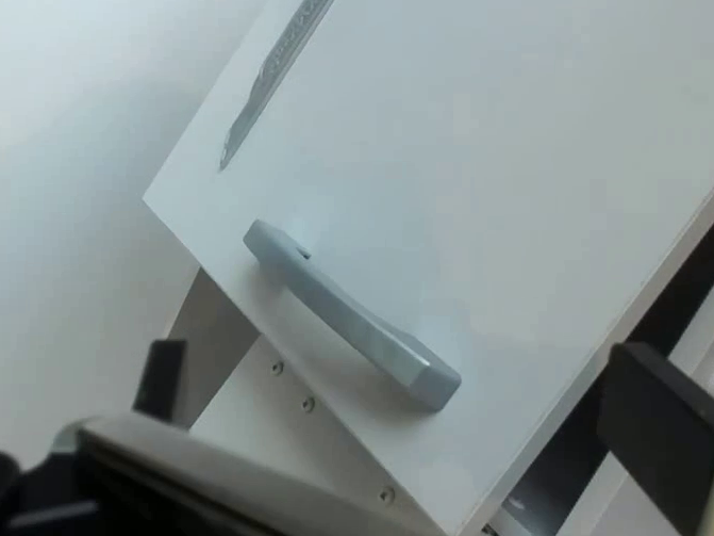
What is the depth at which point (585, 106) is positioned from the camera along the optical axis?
11.38 inches

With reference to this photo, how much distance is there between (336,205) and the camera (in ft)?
1.182

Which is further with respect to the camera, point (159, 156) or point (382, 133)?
point (159, 156)

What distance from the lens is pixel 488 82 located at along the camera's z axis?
32.1 cm

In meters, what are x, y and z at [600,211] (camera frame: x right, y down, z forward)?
(0.080, -0.019, 0.274)

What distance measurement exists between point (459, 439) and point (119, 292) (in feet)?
1.059

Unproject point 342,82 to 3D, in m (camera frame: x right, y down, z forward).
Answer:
(-0.008, -0.090, 0.382)

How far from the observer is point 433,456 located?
29.1 cm

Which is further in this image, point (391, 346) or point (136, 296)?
point (136, 296)

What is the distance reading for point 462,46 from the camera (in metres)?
0.336

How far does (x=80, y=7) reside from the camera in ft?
1.448

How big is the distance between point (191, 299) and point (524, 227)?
0.259 meters

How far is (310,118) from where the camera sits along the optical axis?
1.276ft

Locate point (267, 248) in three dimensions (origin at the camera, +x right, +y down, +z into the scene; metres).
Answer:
(-0.041, -0.009, 0.354)

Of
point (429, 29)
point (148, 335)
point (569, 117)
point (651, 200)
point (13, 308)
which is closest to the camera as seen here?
point (651, 200)

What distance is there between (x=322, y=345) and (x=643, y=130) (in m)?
0.150

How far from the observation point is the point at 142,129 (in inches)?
19.33

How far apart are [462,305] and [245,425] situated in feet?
0.443

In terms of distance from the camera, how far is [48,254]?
494 millimetres

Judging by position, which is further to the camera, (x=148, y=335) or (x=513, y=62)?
(x=148, y=335)

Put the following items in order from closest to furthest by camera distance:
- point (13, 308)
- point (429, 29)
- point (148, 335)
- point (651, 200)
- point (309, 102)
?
point (651, 200), point (429, 29), point (309, 102), point (13, 308), point (148, 335)

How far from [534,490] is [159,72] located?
339mm

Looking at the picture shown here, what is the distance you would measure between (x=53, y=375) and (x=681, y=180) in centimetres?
43.1
